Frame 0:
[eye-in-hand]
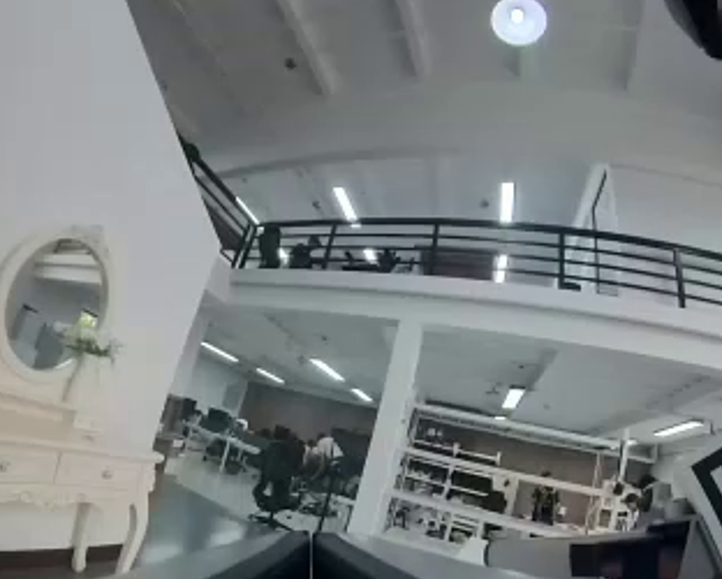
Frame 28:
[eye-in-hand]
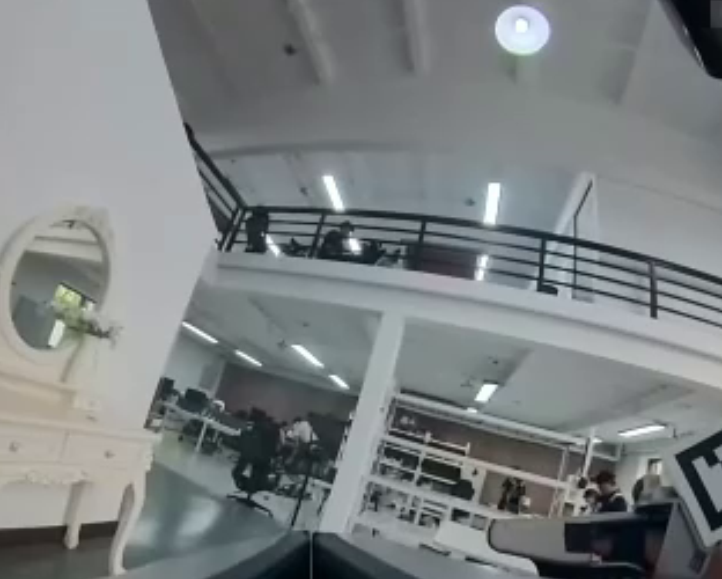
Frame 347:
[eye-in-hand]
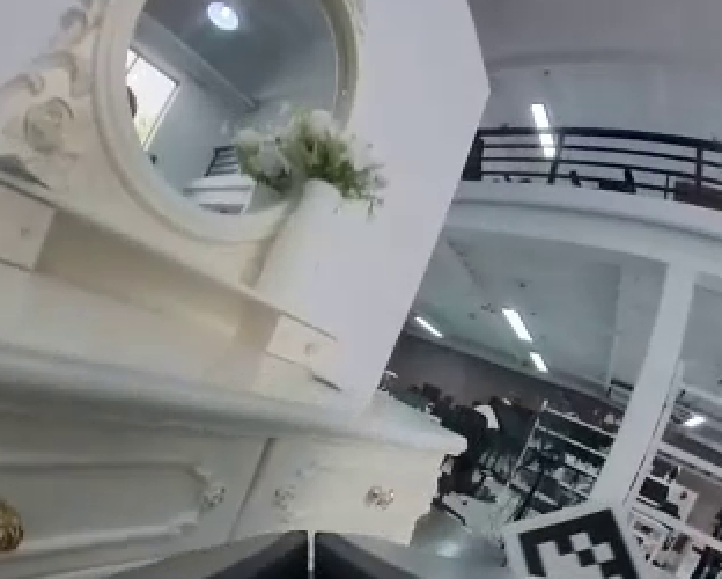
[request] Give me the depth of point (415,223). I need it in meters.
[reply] roughly 1.1 m
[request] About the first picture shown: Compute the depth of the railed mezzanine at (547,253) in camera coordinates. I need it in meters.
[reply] roughly 3.5 m
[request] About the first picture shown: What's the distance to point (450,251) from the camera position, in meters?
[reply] roughly 3.6 m
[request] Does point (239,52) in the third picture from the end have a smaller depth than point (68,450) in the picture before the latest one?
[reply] no
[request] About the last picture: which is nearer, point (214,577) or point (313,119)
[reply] point (214,577)
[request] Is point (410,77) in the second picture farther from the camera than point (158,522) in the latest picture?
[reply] yes
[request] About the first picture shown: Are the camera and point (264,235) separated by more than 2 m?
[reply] yes
